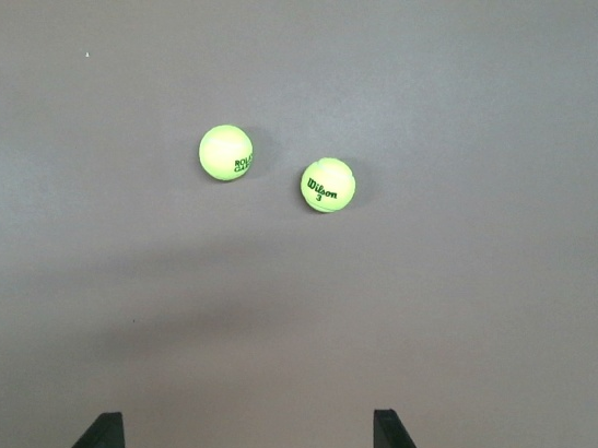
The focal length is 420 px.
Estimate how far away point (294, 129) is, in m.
0.562
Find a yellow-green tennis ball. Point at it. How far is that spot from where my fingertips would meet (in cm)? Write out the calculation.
Where the fingertips would meet: pixel (248, 417), depth ≈ 16.4 cm
Yellow-green tennis ball: pixel (226, 146), depth ≈ 50.7 cm
Forward = object depth − fingertip depth = 50.7 − 16.4 = 34.3 cm
Right of the fingertips ≈ -4.9 cm
Down from the fingertips ≈ -20.0 cm
Total distance = √(forward² + right² + down²) = √(34.3² + (-4.9)² + (-20.0)²) = 40.0 cm
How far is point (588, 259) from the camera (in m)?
0.599
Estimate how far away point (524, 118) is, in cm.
56.0
